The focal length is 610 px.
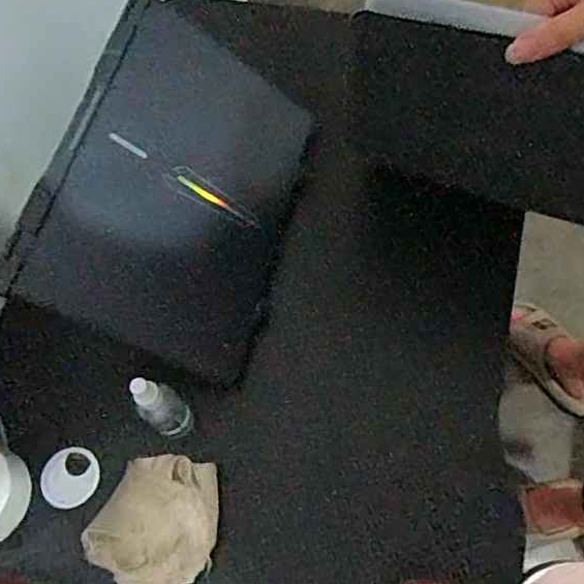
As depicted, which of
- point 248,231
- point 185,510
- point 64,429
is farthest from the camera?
point 248,231

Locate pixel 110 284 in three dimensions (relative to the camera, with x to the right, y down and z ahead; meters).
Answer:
(-0.187, -0.008, 0.625)

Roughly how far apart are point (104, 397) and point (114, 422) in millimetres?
27

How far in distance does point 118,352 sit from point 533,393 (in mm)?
950

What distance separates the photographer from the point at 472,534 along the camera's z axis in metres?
0.67

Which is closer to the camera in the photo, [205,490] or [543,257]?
[205,490]

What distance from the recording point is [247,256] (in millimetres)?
673

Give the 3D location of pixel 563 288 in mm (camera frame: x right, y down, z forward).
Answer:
(594, -7, 1321)

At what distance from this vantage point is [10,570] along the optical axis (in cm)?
58.9

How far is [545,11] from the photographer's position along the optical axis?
416mm

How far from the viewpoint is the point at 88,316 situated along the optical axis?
62.0 centimetres

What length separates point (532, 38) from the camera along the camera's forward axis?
411 mm

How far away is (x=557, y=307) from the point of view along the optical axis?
4.377 feet

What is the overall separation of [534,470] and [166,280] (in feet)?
3.07

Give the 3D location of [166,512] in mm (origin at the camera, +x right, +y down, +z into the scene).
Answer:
(-112, 197, 549)

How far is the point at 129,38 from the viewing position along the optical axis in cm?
59.6

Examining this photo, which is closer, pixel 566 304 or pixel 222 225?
pixel 222 225

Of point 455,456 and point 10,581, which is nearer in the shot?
point 10,581

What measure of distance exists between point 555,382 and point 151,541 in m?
0.98

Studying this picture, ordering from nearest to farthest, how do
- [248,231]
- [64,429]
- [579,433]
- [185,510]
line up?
[185,510], [64,429], [248,231], [579,433]

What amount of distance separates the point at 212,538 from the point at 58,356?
0.23 metres

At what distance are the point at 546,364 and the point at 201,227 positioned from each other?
2.979ft

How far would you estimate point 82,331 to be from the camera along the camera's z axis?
0.62 meters
